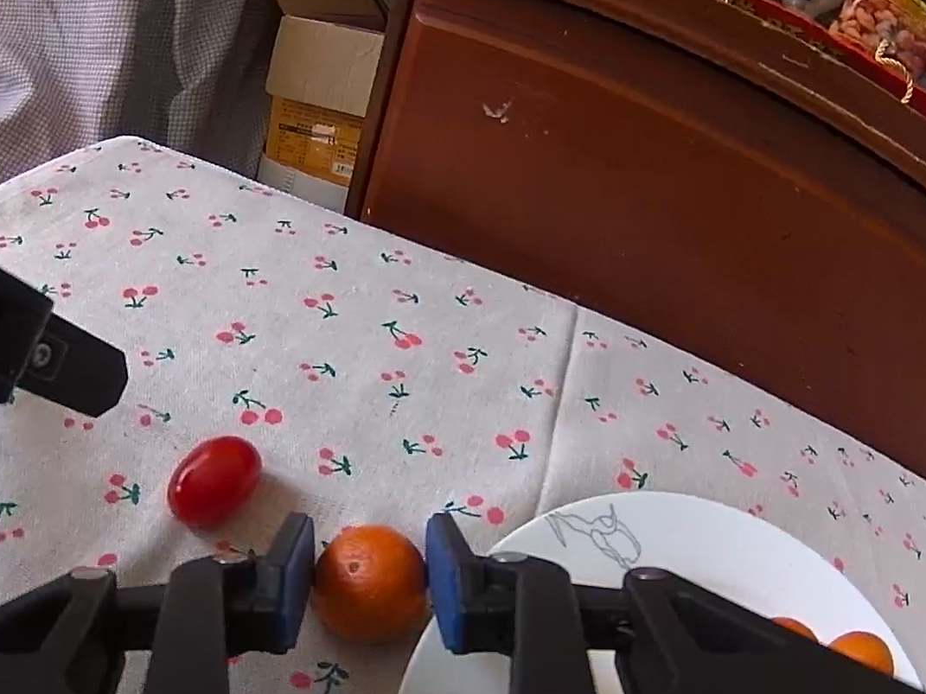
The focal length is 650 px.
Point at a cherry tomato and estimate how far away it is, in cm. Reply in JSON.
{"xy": [215, 478], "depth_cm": 16.8}
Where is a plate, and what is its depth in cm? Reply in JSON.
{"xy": [711, 544], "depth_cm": 18.8}
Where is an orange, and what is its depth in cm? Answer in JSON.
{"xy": [369, 576], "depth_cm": 14.6}
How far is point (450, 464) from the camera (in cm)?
21.1
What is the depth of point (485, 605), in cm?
9.5
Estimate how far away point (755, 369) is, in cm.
30.2
